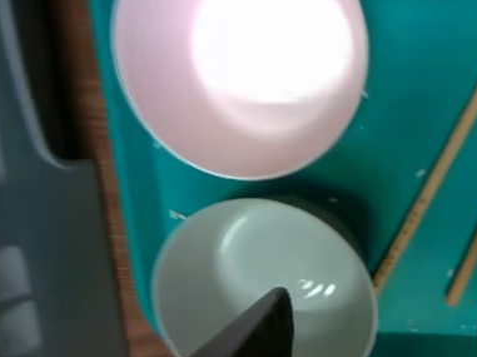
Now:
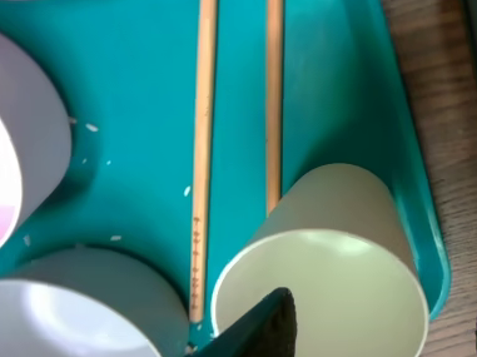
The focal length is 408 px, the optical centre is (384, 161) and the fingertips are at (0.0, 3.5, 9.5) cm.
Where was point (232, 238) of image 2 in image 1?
[443, 229]
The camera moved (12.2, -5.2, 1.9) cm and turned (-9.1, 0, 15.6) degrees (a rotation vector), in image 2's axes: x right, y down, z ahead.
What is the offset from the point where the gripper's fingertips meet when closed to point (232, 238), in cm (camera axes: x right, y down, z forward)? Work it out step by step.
In image 1: (443, 229)
Lens distortion: small
Without the rotation = (443, 229) rotated by (9.1, 0, -15.6) degrees = (450, 146)
Parallax in x = 450 - 232 = 218 px
Pixels from centre = 450 - 384 = 66 px
Depth = (focal length × move right - pixels from centre × move ahead) / parallax = (408 × 12.2 - 66 × 1.9) / 218 = (4977.6 - 125.4) / 218 = 4852.2 / 218 = 22.3 cm
Right of the camera = (x - centre x) × depth / focal length = (232 - 384) × 22.3 / 408 = -8.3 cm
Down from the camera = (y - centre y) × depth / focal length = (238 - 161) × 22.3 / 408 = 4.2 cm
Offset = (right, down, depth) - fingertips = (-8.3, 4.2, 22.3) - (0.0, 3.5, 9.5) = (-8.3, 0.7, 12.8) cm
Is that point where the fingertips would close? no
